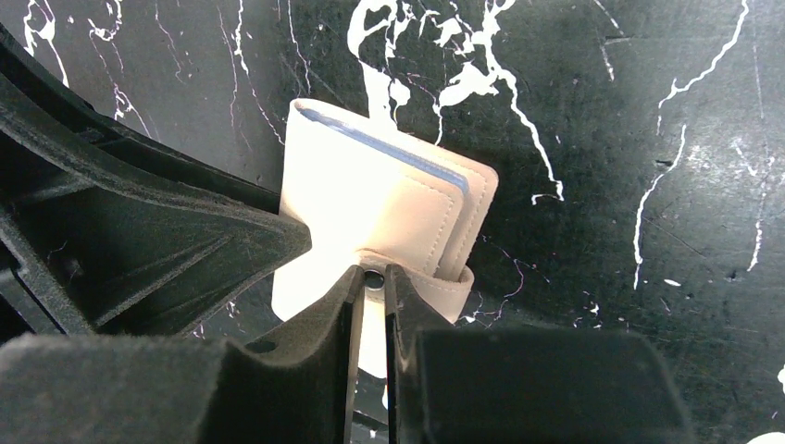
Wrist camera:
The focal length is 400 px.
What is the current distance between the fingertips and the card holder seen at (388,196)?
3.1 centimetres
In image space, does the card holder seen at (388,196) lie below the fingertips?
no
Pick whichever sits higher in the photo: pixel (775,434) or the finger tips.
the finger tips
